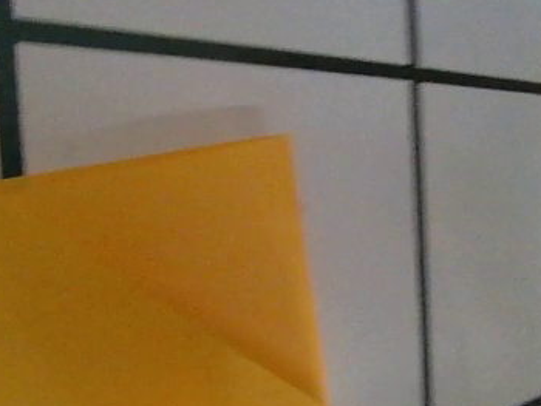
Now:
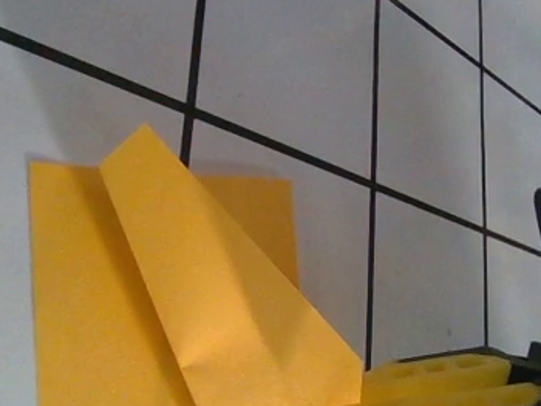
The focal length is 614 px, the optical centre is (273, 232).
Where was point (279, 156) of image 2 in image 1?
[225, 73]
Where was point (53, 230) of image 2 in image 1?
out of view
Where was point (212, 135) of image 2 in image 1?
[69, 70]
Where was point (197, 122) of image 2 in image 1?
[23, 51]
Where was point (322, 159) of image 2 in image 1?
[315, 55]
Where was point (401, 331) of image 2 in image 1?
[477, 303]
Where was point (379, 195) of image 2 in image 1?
[428, 90]
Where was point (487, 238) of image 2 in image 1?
out of view
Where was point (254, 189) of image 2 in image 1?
[180, 152]
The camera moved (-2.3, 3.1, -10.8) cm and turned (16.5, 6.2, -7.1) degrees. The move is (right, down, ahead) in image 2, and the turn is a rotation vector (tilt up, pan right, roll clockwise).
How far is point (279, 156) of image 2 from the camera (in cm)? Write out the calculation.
Match in image 1: (225, 73)
Lens distortion: small
With the camera's turn undone = (225, 73) rotated by (-16.5, -6.2, 7.1) degrees = (169, 243)
Parallax in x = 169 - 279 = -110 px
Pixels from centre = 169 - 273 = -104 px
Depth = (focal length * move right - pixels from centre * move ahead) / parallax = (614 * (-2.3) - (-104) * (-10.8)) / (-110) = (-1412.2 - 1123.2) / (-110) = -2535.4 / (-110) = 23.0 cm
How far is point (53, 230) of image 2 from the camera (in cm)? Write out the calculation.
Match in image 1: out of view, so can't triangulate
Depth ~ 16.8 cm
